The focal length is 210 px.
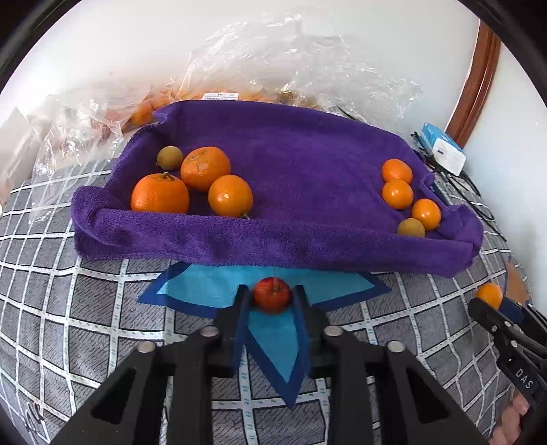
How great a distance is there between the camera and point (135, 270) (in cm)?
12.2

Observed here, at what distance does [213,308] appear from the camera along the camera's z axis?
12.0 cm

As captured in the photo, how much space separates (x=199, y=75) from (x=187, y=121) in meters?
0.115

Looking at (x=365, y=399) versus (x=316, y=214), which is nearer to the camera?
(x=365, y=399)

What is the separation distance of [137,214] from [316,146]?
0.697 ft

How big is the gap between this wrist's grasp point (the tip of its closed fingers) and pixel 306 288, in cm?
2.5

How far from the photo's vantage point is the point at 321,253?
0.127 meters

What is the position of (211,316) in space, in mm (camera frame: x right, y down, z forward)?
(-36, 48, 117)

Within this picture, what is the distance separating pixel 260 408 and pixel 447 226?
0.235m

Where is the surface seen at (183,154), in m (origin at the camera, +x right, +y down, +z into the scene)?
(-0.091, -0.087, 0.195)

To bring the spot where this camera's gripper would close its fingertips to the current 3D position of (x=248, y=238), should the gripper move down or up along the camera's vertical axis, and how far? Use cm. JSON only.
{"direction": "up", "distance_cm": 3.4}

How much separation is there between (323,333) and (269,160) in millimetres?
175

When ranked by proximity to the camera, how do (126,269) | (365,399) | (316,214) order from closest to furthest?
(365,399)
(126,269)
(316,214)

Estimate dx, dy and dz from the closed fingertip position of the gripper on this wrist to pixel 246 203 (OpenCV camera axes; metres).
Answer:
(-0.016, -0.058, 0.012)

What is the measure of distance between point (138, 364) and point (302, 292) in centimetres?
8.7

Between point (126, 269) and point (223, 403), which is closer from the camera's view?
point (223, 403)

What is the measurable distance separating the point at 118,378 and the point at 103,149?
0.802ft

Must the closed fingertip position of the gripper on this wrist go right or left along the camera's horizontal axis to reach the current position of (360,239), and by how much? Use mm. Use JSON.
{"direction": "right", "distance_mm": 56}

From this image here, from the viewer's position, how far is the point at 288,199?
0.570ft

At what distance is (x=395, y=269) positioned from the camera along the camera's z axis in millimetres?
146

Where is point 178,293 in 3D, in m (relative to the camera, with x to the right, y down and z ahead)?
(-0.057, 0.035, 0.119)

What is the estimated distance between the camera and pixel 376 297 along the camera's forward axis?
13.6cm

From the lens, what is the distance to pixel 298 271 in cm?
14.1

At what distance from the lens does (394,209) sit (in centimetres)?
18.3

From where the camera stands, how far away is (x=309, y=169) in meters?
0.205

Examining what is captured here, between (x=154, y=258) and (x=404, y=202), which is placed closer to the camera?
(x=154, y=258)

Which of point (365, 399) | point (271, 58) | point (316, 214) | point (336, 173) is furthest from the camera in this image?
point (271, 58)
